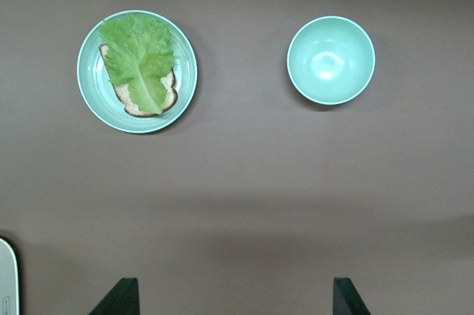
Prompt: If this photo were printed and then turned round through a full circle, which side would the green bowl at column 332, row 58 be on, left or right?
1. right
2. left
Response: 1

Prompt: If you counted objects on each side of the photo's vertical midline, which side's count, left or right, would include the green bowl at column 332, row 58?
1. right
2. left
Response: 1

